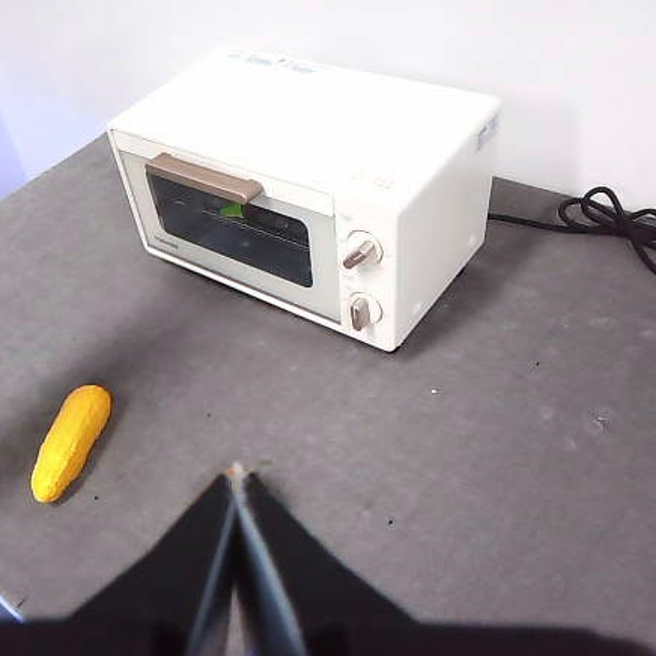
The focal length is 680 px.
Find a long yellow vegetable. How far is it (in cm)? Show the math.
Position in the image: (72, 440)
Edge pixels: (38, 502), (100, 385)
Size in the image = √((100 − 38)² + (502 − 385)²) = 132 px
Actual size ≈ 13.2 cm
Distance from the camera = focal length × actual size ÷ size in the image = 680 × 13.2 ÷ 132 = 68.0 cm
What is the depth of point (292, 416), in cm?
68.9
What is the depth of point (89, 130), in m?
1.430
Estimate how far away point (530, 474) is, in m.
0.608
